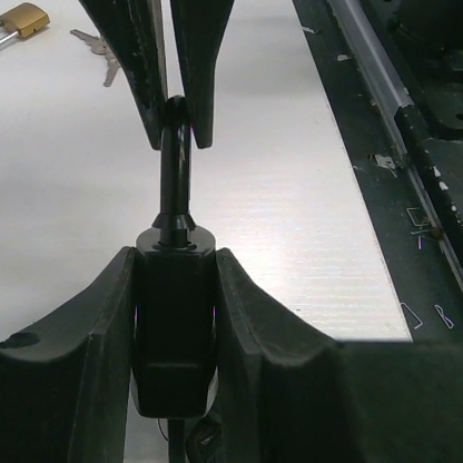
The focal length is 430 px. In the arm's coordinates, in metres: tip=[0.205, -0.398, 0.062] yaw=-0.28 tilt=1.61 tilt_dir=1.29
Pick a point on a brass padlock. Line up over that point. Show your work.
Brass padlock: at (26, 18)
Spot straight below the gripper: (175, 256)
Offset right in the image ≈ -0.117 m
Offset up in the image ≈ 0.232 m
Image right, in the arm's axes = (cos(yaw), sin(yaw)) = (cos(-0.28), sin(-0.28)) = (0.961, -0.276)
Image up, in the arm's axes = (-sin(yaw), cos(yaw)) = (0.276, 0.961)
Move = offset right × image right + offset up × image up = -0.117 × (0.961, -0.276) + 0.232 × (0.276, 0.961) = (-0.048, 0.255) m
Goal = tip + move = (0.205, -0.398) + (-0.048, 0.255) = (0.157, -0.143) m
Length of the move = √((-0.048)² + 0.255²) = 0.259 m
Already lined up (within 0.02 m)? 0.259 ≥ 0.02, so no
